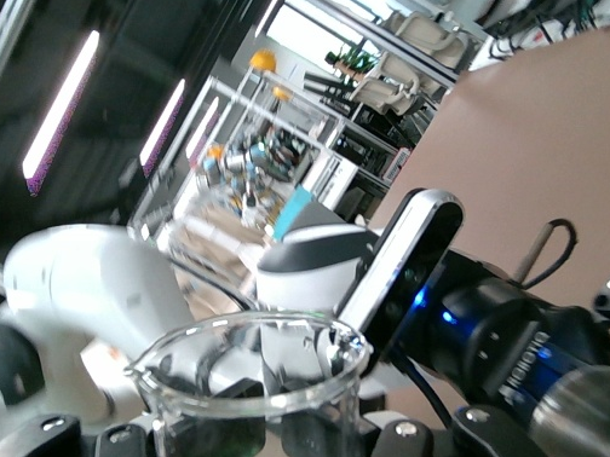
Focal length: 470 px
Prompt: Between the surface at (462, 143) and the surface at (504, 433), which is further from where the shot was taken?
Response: the surface at (462, 143)

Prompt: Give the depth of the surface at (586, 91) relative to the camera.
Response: 63.2 centimetres

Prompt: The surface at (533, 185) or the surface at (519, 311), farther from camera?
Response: the surface at (533, 185)

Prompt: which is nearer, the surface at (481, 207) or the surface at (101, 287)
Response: the surface at (101, 287)

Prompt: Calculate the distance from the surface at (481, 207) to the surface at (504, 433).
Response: 70.2 centimetres

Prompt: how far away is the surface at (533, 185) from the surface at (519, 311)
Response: 44.4 centimetres

